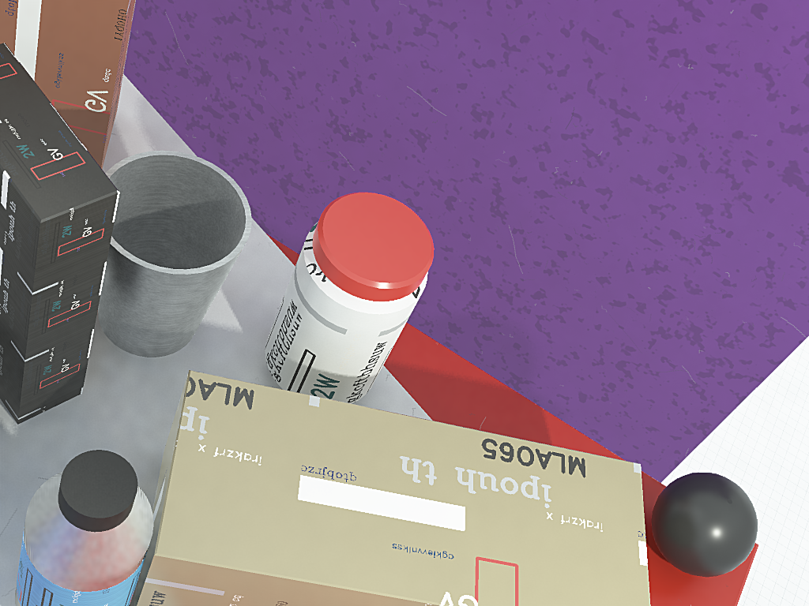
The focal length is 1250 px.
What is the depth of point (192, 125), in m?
1.123
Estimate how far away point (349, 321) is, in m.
0.615
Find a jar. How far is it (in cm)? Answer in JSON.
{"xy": [349, 297], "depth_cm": 60.6}
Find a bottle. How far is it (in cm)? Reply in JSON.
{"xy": [85, 535], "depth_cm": 50.0}
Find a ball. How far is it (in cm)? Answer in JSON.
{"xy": [704, 524], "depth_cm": 65.8}
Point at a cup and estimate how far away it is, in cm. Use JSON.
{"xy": [172, 233], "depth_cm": 67.4}
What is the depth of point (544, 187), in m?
0.978
